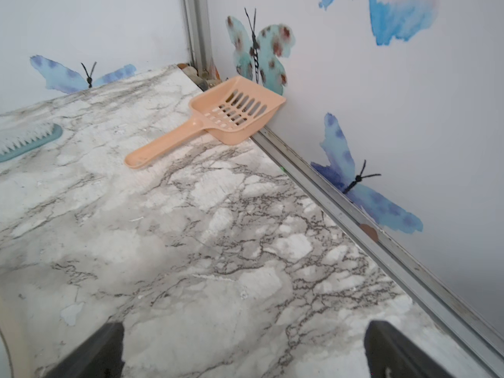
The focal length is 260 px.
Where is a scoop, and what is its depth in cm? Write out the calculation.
Location: (233, 111)
Edge pixels: (128, 166), (271, 91)
Apparent size = √((271 − 128)² + (166 − 91)²) = 161 px
True size ≈ 19.4 cm
Depth = focal length × true size / apparent size = 260 × 19.4 / 161 = 31.3 cm
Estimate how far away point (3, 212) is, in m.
0.243
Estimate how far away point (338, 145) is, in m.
0.291
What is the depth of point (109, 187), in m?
0.262
